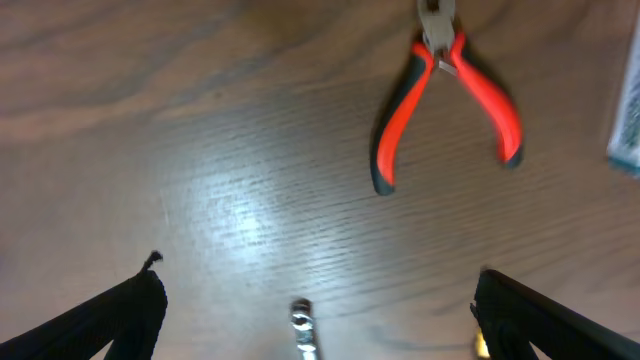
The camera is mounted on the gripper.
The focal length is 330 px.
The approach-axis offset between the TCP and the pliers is 9 cm.
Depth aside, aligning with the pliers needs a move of 6 cm right and 6 cm up.
